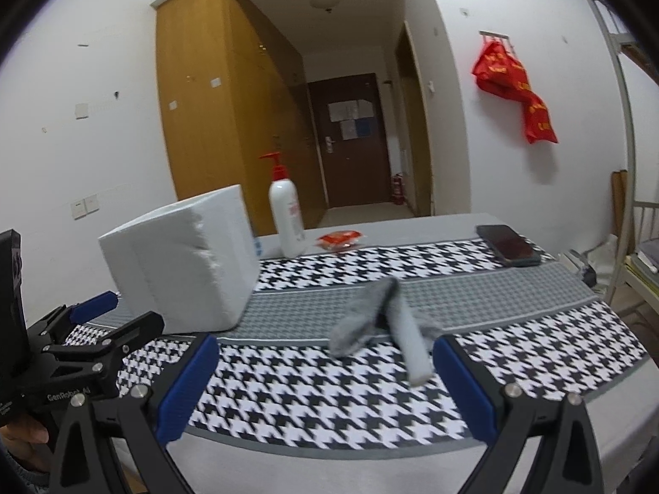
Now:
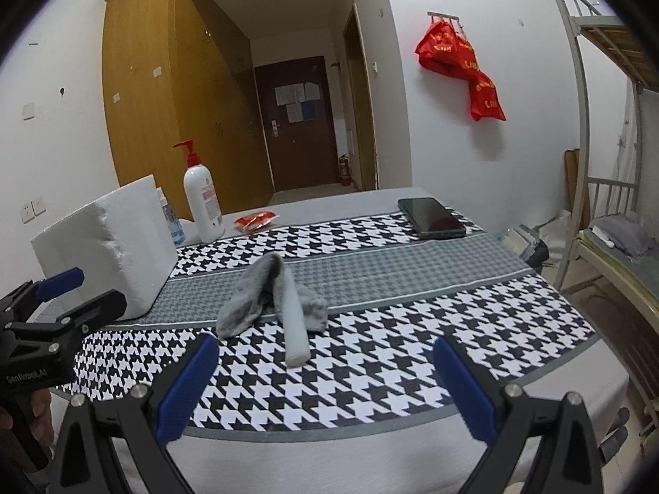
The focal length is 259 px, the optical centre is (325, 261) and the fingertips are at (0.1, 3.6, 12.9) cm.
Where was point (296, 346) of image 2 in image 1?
[419, 367]
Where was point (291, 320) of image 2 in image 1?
[410, 342]
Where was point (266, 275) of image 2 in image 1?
[384, 297]
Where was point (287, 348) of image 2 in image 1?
[410, 368]
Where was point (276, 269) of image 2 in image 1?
[394, 292]
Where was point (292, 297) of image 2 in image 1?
[409, 320]
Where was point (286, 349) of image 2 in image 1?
[408, 369]
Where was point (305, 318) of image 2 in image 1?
[424, 340]
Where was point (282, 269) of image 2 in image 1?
[399, 292]
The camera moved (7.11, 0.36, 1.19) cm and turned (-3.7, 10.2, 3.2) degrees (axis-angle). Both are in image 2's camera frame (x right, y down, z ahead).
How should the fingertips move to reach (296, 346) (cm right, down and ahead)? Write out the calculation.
In image 1: (419, 367)
Lens distortion: too large to triangulate
Estimated depth ≈ 19.6 cm
Right of the camera ≈ -2.3 cm
Down from the camera ≈ 6.8 cm
From the fingertips = (right, down, depth) - fingertips = (-2.3, 6.8, 19.6) - (0.1, 3.6, 12.9) = (-2.4, 3.2, 6.7) cm
Between the fingers? no
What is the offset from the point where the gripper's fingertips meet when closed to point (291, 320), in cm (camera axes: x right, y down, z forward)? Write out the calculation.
In image 1: (410, 342)
Lens distortion: too large to triangulate
Estimated depth ≈ 21.9 cm
Right of the camera = (x - centre x) * depth / focal length = (291 - 325) * 21.9 / 259 = -2.9 cm
Down from the camera = (y - centre y) * depth / focal length = (320 - 261) * 21.9 / 259 = 5.0 cm
From the fingertips = (right, down, depth) - fingertips = (-2.9, 5.0, 21.9) - (0.1, 3.6, 12.9) = (-3.0, 1.4, 9.0) cm
Between the fingers? no
